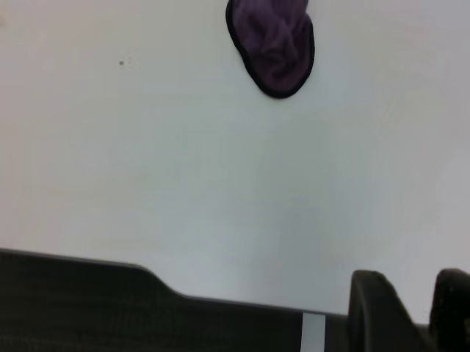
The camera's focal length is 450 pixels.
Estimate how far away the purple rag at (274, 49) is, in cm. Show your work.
Real size ~ 9.7 cm
Edge pixels: (237, 49), (313, 49)
Size in the image = 313 - 237 = 76 px
Depth = focal length * real size / size in the image = 450 * 9.7 / 76 = 57.4 cm
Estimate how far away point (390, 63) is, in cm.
57.0
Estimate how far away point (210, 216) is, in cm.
49.2
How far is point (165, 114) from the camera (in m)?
0.537
